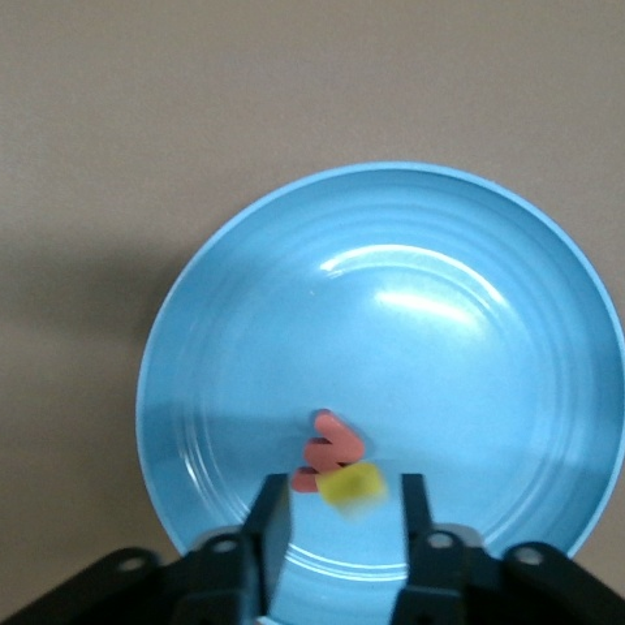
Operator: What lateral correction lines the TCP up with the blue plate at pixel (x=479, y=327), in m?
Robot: 0.055 to the right
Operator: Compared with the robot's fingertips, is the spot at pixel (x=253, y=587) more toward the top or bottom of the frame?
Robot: bottom
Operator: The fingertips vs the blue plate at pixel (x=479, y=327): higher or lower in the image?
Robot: lower
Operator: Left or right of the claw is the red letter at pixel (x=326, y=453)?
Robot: left
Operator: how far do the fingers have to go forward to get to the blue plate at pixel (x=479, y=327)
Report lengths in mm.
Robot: 59
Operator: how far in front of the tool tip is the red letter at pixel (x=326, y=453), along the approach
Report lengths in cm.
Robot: 4.6
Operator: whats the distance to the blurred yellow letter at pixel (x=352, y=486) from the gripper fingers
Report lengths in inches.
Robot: 1.9
